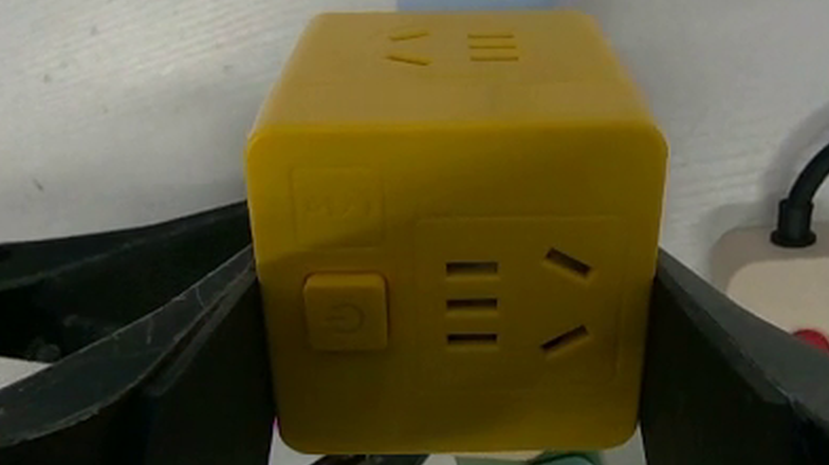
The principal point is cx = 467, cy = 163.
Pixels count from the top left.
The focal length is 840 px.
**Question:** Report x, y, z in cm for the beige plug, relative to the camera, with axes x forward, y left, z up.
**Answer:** (24.4, -10.4, -3.8)

